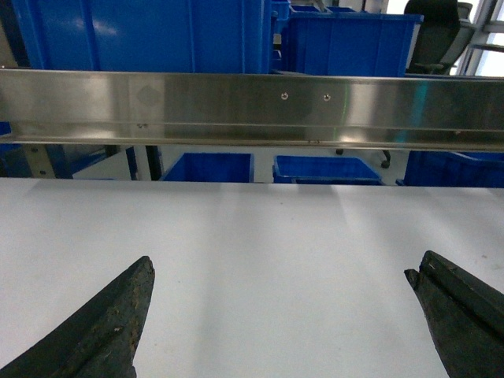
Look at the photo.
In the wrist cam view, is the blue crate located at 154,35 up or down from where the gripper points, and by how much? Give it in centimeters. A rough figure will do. 4 centimeters up.
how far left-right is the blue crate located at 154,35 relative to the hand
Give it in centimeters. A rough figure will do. Just about 14 centimeters left.
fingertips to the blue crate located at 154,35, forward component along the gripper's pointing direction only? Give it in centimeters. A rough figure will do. Something like 38 centimeters.
